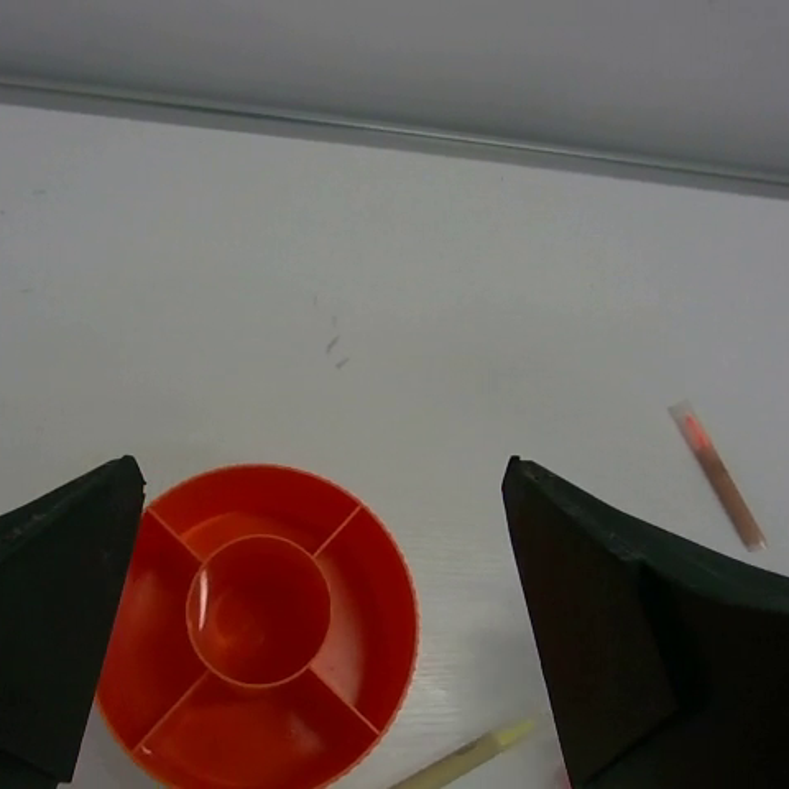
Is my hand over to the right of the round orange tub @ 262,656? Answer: yes
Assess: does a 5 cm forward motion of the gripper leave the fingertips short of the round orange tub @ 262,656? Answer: no
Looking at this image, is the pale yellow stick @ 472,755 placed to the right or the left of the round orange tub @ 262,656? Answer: right
